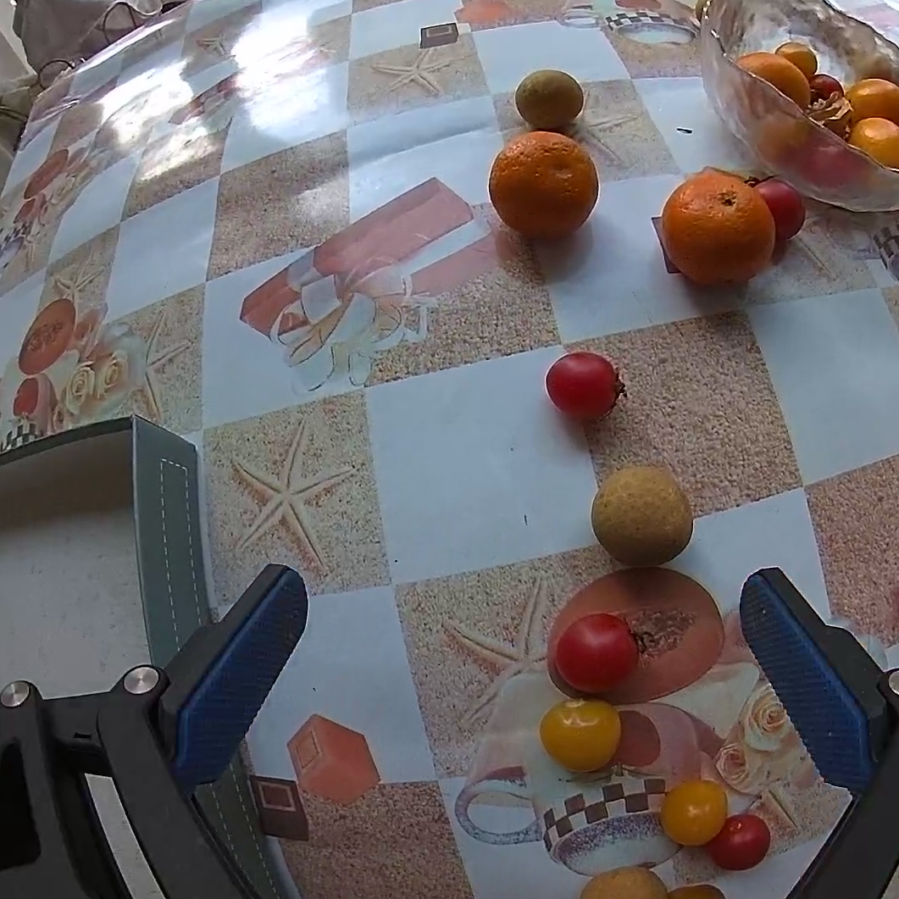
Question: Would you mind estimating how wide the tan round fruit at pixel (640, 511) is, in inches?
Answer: My estimate is 1.0 inches.

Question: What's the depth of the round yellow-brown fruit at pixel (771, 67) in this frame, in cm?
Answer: It's 16.1 centimetres away.

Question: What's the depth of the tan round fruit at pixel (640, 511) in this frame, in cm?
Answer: The tan round fruit at pixel (640, 511) sits about 13.0 centimetres away.

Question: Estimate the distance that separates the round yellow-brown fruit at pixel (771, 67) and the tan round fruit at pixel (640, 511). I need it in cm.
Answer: About 18.6 centimetres, straight-line.

